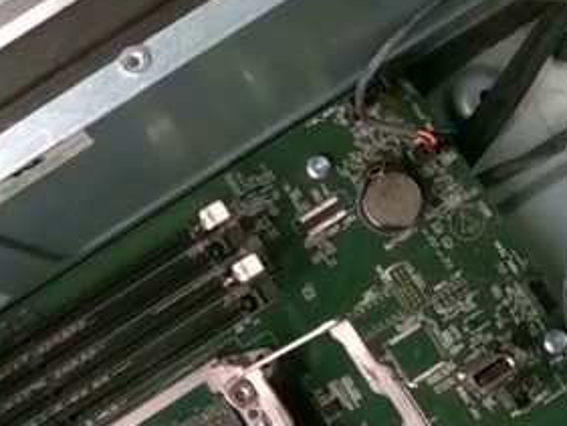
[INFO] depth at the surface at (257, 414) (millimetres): 265
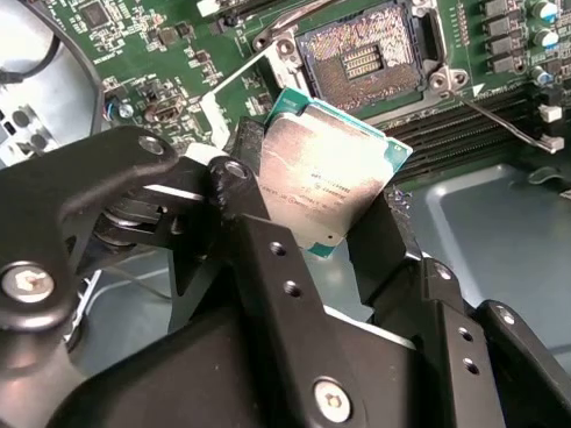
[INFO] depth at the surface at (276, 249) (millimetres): 90
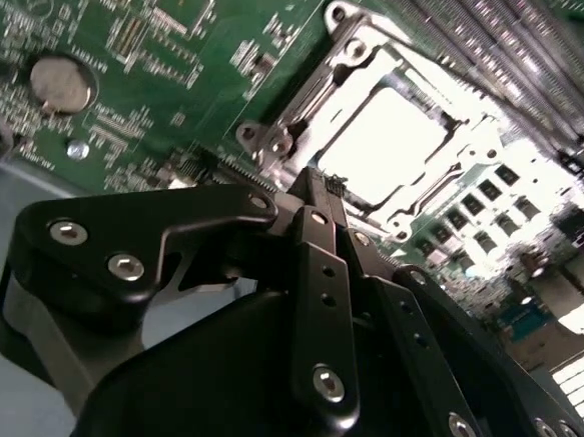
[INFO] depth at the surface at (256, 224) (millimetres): 106
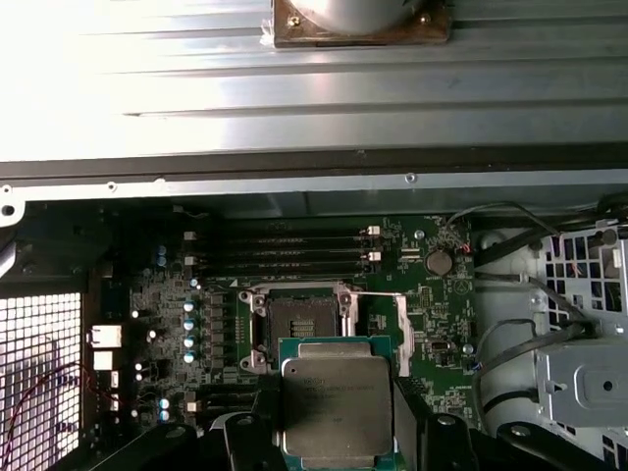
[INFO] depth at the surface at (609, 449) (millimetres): 258
